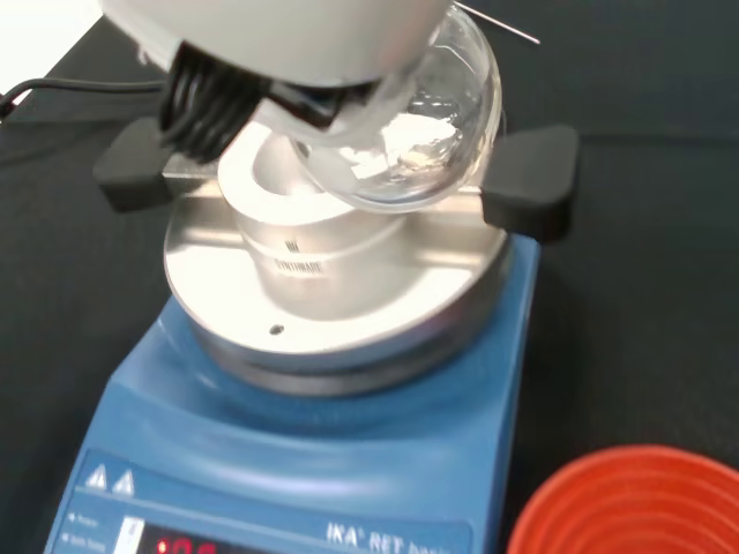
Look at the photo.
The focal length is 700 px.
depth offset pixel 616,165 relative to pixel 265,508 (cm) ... 16
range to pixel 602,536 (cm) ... 24
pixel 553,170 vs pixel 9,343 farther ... pixel 9,343
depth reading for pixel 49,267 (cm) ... 44
